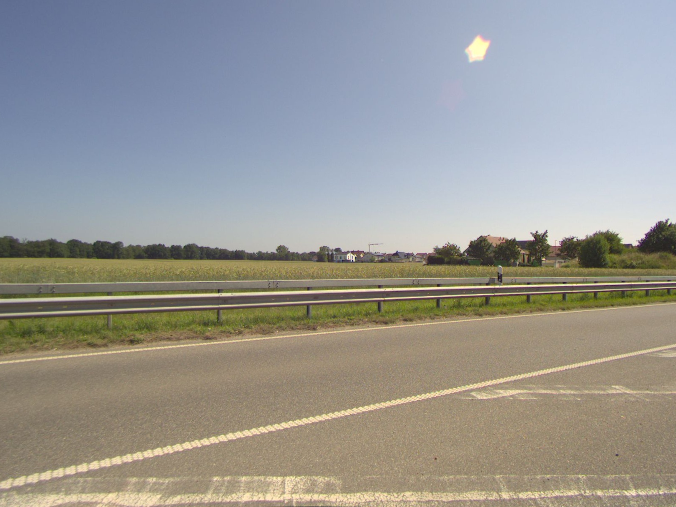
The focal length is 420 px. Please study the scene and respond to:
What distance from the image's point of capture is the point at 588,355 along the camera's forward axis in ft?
21.6

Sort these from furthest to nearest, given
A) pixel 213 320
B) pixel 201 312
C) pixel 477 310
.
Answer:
pixel 477 310 > pixel 201 312 > pixel 213 320

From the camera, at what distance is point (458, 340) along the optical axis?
734cm

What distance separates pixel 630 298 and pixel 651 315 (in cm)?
431

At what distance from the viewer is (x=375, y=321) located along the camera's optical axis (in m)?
8.95

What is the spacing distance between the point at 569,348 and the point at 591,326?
2811 millimetres

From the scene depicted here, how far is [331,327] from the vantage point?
8.23 m

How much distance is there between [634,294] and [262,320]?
15.3 m

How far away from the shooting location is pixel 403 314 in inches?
377

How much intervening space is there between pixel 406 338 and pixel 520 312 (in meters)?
5.33

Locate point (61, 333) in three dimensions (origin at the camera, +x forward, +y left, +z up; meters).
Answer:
(6.37, 4.38, -1.21)

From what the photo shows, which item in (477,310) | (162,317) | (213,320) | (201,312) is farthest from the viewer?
(477,310)

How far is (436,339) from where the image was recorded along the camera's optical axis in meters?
7.29

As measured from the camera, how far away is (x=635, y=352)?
6.94 meters

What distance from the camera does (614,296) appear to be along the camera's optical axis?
15.4 metres

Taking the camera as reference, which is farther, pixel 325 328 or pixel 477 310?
pixel 477 310

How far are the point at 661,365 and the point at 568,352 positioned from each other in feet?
3.73

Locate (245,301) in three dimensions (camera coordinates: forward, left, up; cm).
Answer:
(812, 184, -92)

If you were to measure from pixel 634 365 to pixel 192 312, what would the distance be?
8320 millimetres

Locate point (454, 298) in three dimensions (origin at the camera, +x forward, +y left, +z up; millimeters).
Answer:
(12147, -3342, -1263)

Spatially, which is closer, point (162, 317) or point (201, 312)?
point (162, 317)

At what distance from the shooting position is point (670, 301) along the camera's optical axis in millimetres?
15383

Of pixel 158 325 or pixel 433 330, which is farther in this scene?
pixel 433 330
